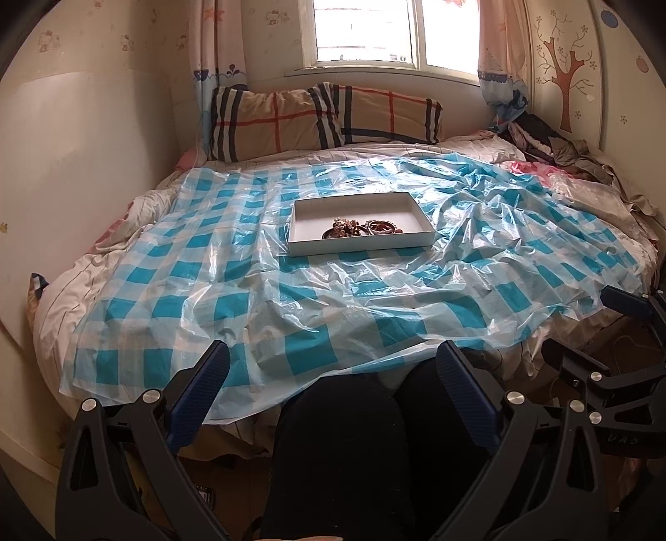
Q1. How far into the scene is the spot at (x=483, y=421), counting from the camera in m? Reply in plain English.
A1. It's 0.062 m away.

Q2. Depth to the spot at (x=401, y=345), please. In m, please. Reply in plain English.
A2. Roughly 0.276 m.

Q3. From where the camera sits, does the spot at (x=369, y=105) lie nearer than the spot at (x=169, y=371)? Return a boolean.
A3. False

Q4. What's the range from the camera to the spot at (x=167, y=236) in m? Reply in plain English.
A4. It's 0.580 m away.

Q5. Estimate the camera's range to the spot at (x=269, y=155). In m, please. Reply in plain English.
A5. Close to 1.081 m.

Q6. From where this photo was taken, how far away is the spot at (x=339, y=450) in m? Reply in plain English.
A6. That's 0.177 m.

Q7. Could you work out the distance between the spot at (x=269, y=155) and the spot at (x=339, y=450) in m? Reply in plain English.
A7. approx 1.170 m

